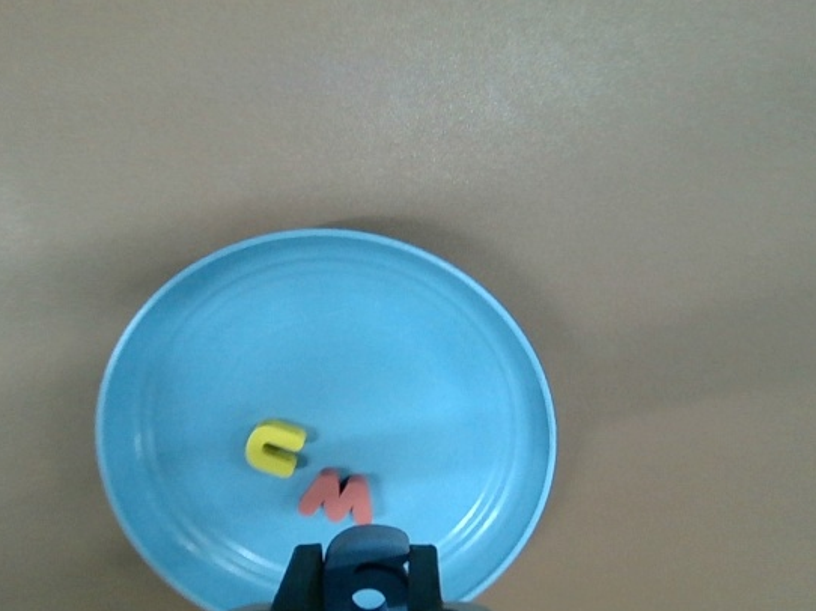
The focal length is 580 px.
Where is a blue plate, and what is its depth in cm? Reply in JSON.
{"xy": [348, 336], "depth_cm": 25.5}
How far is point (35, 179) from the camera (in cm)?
23.7
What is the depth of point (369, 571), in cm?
14.7
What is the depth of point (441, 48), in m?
0.226
